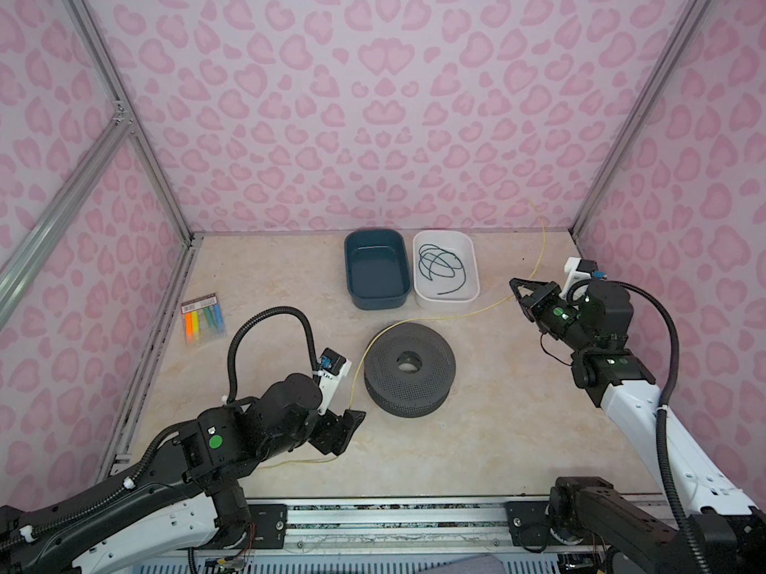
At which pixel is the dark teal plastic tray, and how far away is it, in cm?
(378, 259), 117.1 cm
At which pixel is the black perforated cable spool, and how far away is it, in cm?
(414, 383), 86.0 cm
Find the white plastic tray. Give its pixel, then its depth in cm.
(446, 273), 112.4 cm
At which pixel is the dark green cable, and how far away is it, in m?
(462, 264), 1.152 m
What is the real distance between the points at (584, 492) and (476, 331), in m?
0.431
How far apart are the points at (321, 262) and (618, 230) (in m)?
0.806
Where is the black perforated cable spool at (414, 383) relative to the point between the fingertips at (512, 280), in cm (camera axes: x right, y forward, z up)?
-18.2, 6.1, -21.8
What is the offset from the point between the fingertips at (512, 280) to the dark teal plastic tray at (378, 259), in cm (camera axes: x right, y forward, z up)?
-24.5, 37.1, 4.9
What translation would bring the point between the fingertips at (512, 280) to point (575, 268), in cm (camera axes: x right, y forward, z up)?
8.6, -7.2, 2.5
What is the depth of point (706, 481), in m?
0.432
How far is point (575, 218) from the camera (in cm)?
123.4
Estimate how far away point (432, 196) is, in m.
1.176
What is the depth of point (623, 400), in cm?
53.6
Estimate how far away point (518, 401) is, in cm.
90.6
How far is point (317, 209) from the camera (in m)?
1.202
